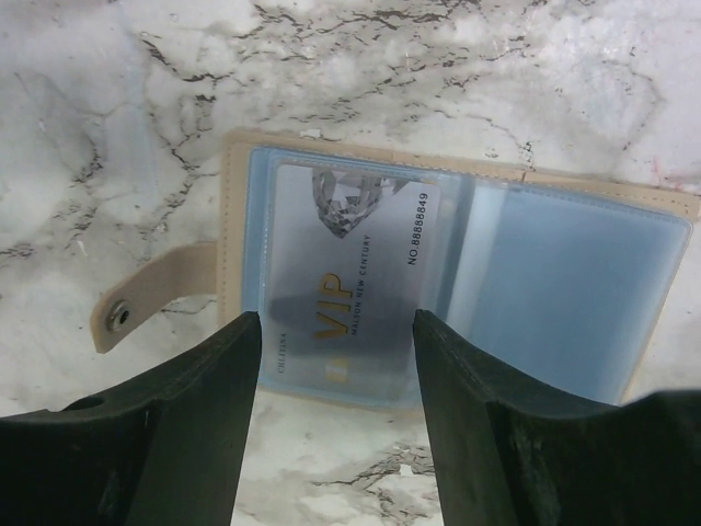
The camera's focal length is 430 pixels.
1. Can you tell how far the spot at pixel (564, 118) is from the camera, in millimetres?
Approximately 135 millimetres.
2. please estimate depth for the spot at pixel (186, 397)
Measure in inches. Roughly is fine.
Approximately 3 inches.
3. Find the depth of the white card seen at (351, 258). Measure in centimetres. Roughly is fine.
Approximately 15 centimetres.
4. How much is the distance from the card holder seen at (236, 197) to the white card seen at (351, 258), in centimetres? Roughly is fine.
Approximately 5 centimetres.
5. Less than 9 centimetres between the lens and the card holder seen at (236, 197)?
No.
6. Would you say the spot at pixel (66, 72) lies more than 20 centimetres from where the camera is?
No.
